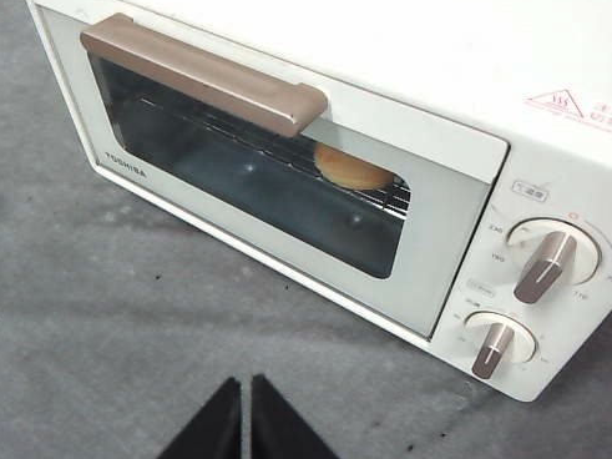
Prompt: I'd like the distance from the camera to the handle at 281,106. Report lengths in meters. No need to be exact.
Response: ~0.24 meters

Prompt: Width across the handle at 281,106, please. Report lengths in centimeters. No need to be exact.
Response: ~2 centimeters

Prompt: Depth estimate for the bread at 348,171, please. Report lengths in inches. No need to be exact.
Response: ~13 inches

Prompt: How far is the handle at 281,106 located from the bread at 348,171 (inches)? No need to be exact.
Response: ~4 inches

